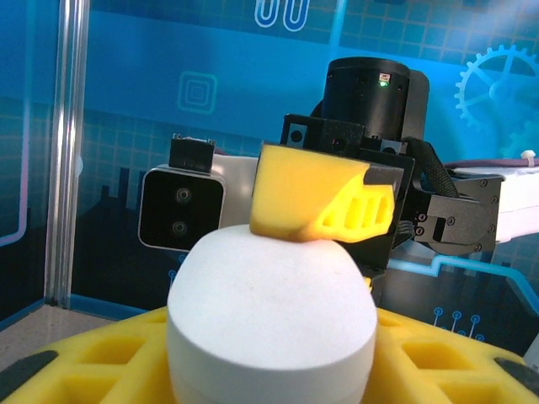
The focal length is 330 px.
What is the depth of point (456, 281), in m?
0.640
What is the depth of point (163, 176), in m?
0.166
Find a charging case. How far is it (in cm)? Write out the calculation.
Pixel: (272, 319)
Edge pixels: (168, 314), (376, 314)
Apparent span = 376 − 168 = 208 px
Real span ≈ 3.6 cm
Distance from the camera = focal length × real span ÷ apparent span = 330 × 3.6 ÷ 208 = 5.7 cm
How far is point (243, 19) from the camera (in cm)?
61.3
